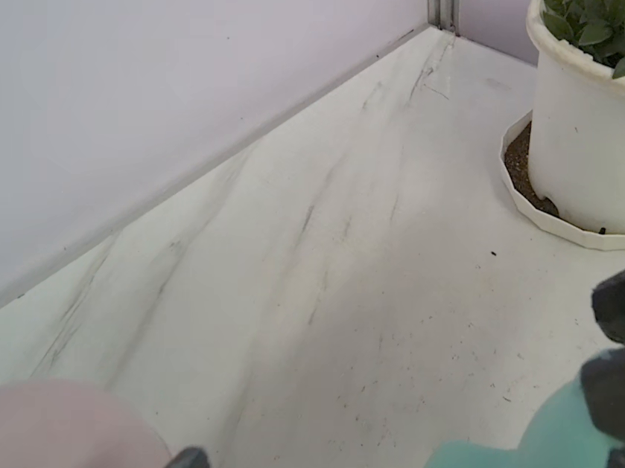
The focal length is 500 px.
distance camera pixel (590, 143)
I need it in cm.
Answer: 30.6 centimeters
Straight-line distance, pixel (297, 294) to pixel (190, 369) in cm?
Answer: 8.3 centimeters
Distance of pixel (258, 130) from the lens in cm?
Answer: 53.8 centimeters
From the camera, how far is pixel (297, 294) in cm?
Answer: 38.6 centimeters
